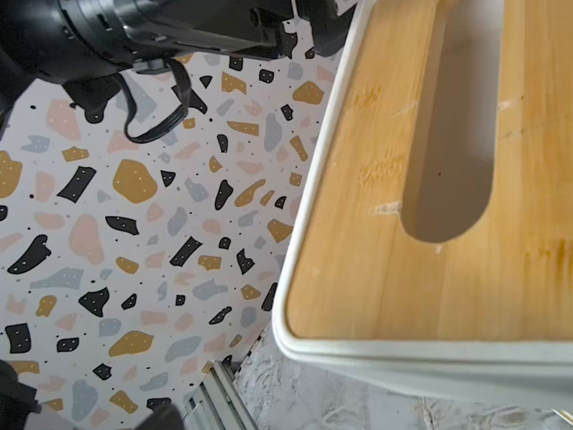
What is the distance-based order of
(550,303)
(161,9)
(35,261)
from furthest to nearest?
(35,261), (161,9), (550,303)

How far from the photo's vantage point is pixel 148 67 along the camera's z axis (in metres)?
0.243

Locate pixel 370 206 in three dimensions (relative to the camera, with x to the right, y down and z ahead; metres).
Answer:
(0.030, -0.003, 0.145)

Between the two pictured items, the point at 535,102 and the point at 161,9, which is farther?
the point at 161,9

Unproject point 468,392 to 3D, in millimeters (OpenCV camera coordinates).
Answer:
(54, 49, 116)

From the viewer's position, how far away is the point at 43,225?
0.685 meters

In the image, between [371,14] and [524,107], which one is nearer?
[524,107]

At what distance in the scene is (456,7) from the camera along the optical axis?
0.540 ft

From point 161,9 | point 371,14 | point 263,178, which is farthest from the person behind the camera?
point 263,178

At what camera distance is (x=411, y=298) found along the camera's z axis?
11.6 cm

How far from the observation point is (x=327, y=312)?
139mm

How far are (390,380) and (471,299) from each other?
0.040 meters

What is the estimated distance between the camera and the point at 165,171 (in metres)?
0.727

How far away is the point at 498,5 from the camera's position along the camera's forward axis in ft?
0.497

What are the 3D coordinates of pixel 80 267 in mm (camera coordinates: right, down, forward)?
(-295, 70, 717)

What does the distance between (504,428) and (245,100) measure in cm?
60.1

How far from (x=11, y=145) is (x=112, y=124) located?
118 mm

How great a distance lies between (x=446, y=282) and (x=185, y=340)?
0.761 m

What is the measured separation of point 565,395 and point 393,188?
0.077 metres

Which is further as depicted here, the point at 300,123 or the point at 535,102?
the point at 300,123

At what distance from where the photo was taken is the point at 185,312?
2.631 feet

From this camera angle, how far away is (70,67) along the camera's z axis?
9.34 inches

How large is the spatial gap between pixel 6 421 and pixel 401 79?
36.2 cm
